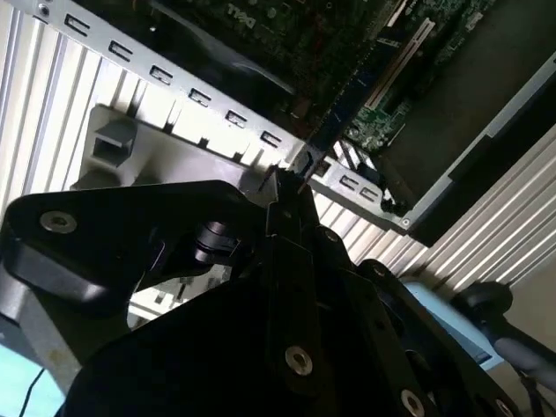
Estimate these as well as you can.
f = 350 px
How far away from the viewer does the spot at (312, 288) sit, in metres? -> 0.084 metres
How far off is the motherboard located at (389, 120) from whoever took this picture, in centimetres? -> 34.6 centimetres
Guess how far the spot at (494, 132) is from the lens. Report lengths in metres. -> 0.198 metres
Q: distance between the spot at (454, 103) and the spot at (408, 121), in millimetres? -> 58 millimetres
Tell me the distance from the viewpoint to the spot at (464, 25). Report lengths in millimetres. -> 304 millimetres
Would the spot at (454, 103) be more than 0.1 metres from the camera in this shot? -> yes
